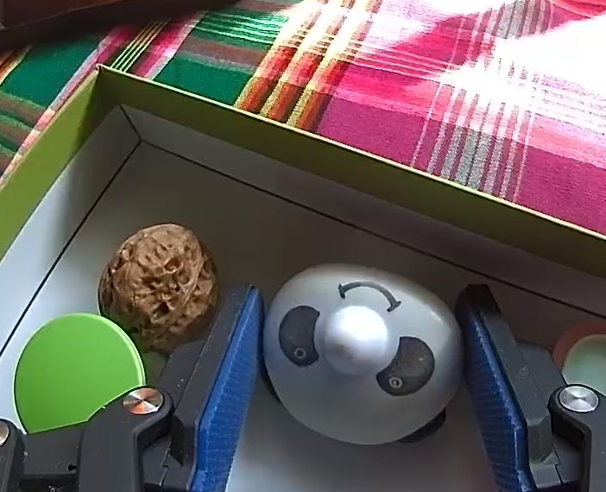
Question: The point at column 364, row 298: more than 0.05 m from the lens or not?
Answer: yes

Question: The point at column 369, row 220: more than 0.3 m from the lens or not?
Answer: no

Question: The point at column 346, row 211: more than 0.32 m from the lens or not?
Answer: no

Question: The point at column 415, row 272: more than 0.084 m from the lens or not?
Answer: yes

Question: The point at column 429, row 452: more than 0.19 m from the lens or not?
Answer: no

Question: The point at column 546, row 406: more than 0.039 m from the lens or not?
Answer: yes

